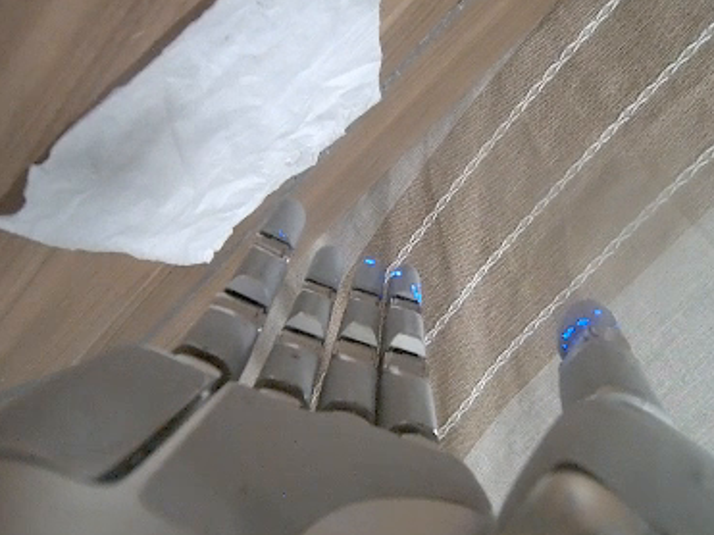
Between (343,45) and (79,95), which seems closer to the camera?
(79,95)

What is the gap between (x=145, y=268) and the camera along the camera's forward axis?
13.97 inches

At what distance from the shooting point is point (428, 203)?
25.28 inches

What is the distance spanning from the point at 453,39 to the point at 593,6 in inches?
11.75

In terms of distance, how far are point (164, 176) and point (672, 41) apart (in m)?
0.622

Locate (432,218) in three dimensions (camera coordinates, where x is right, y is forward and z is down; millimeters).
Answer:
(113, 642, -65)

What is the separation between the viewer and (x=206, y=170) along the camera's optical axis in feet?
0.911

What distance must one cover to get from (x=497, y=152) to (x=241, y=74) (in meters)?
0.465

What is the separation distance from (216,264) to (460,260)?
346 millimetres

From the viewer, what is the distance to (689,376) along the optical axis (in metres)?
0.567

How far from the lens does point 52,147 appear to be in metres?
0.187

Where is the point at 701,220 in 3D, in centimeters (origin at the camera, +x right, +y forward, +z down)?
(45.7, 54.8, -5.7)

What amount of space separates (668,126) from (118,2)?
2.067 ft

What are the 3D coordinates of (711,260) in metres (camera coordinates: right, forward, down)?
(0.475, 0.548, -0.008)

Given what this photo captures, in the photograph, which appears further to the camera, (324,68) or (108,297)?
(108,297)

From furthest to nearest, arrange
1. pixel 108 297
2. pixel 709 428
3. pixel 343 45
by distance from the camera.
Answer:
pixel 709 428, pixel 108 297, pixel 343 45

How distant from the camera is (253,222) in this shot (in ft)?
1.467

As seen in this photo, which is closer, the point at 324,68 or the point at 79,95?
the point at 79,95

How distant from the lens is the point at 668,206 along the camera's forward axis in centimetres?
55.7

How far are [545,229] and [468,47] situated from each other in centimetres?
26.8

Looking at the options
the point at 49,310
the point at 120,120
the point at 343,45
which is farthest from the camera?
the point at 49,310

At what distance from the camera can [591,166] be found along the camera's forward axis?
1.900 ft

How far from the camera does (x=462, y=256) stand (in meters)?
0.636
